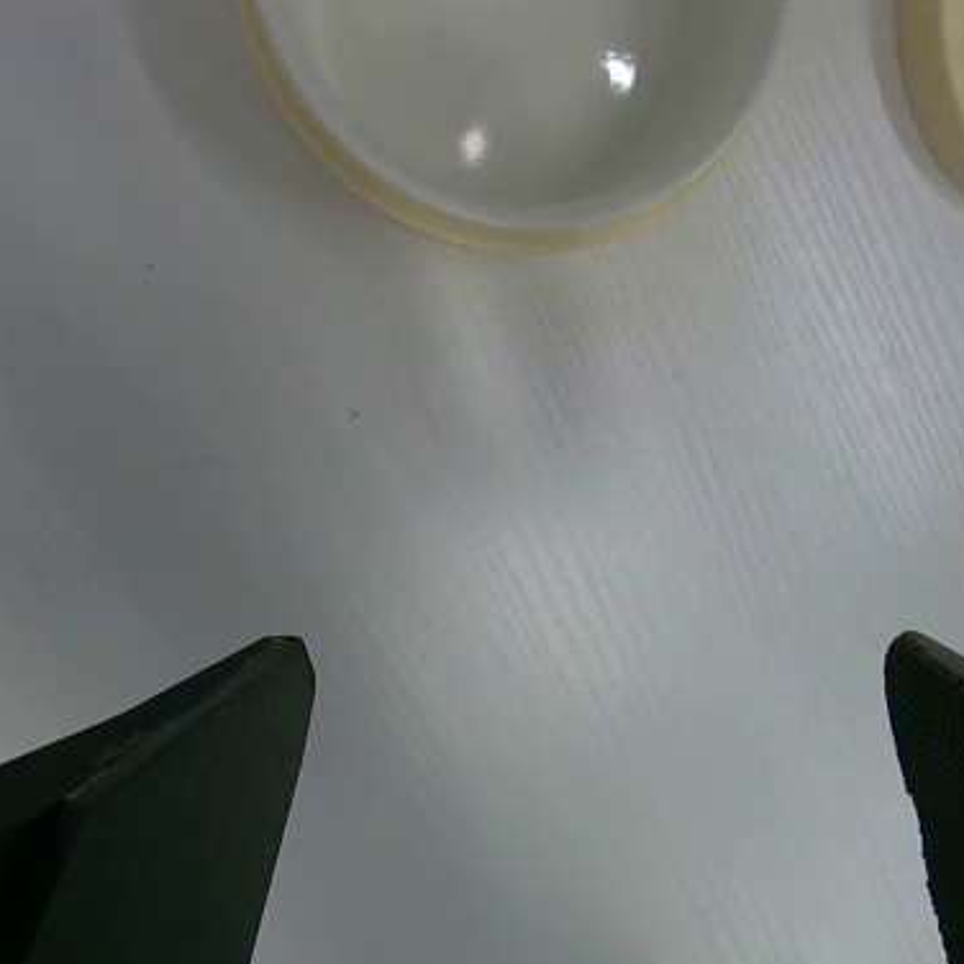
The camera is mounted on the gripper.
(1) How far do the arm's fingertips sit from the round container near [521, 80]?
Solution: From the fingertips, the distance to the round container near [521, 80] comes to 15.8 cm.
